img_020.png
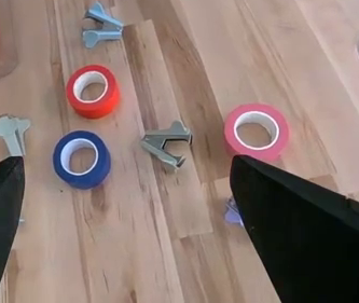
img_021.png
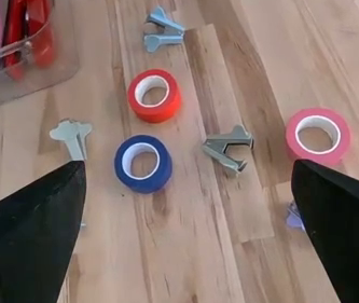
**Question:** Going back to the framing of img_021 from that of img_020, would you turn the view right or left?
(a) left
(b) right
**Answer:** a

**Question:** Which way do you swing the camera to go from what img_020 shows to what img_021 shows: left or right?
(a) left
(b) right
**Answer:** a

